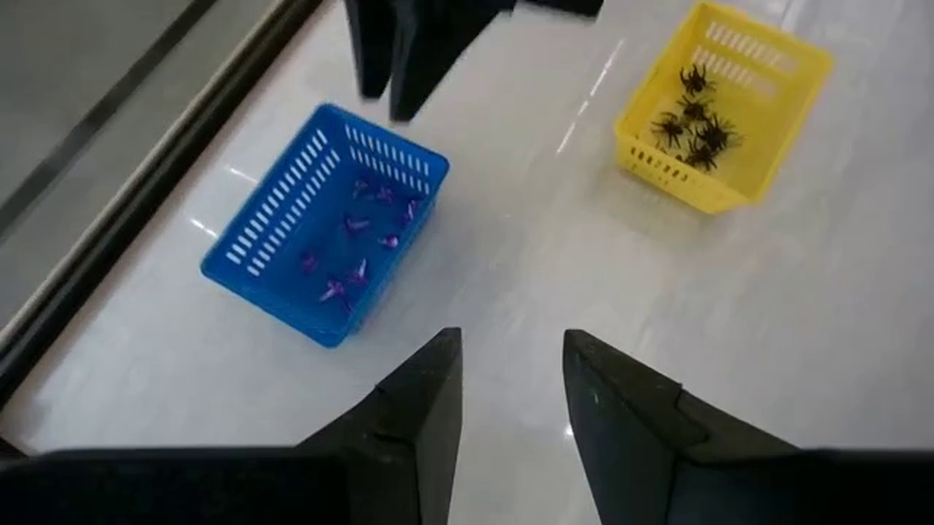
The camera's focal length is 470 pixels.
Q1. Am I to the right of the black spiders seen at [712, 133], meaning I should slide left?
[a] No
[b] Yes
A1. [a]

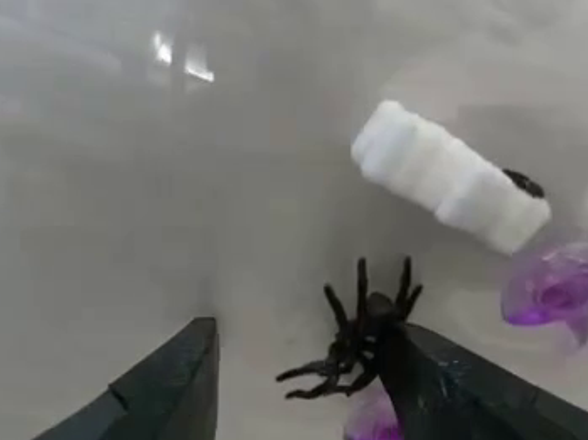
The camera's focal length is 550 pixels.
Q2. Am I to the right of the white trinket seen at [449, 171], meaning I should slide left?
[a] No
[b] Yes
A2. [a]

